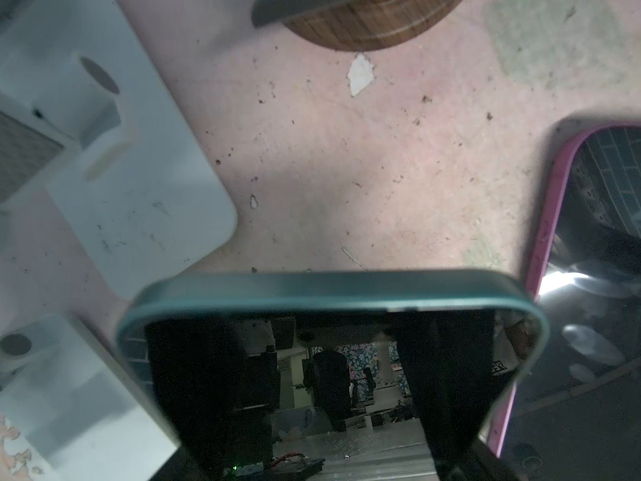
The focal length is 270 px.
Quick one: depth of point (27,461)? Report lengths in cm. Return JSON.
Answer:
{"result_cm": 14.2}
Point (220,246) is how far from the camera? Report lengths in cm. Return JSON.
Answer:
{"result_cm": 11.2}
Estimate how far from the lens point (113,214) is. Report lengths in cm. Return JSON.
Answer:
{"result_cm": 11.2}
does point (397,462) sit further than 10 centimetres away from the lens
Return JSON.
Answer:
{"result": false}
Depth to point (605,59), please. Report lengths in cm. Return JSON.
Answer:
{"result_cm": 8.8}
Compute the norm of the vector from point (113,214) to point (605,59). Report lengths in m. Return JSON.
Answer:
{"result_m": 0.183}
